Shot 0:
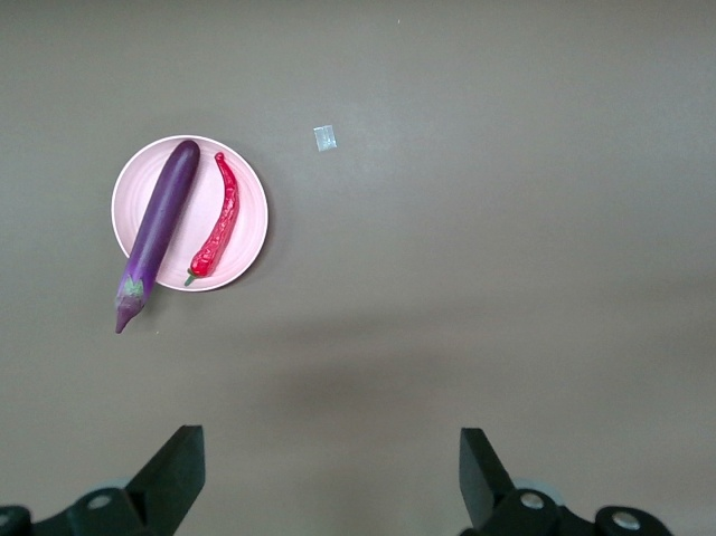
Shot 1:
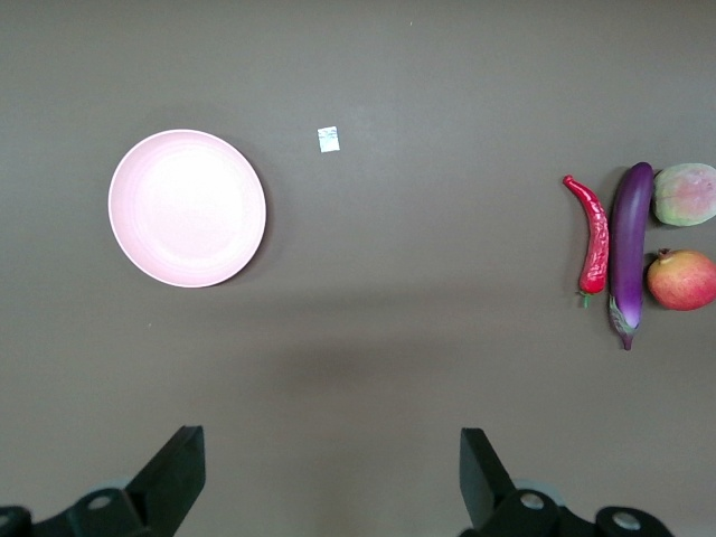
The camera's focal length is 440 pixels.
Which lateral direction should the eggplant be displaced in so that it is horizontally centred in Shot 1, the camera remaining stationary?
left
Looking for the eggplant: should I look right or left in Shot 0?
left
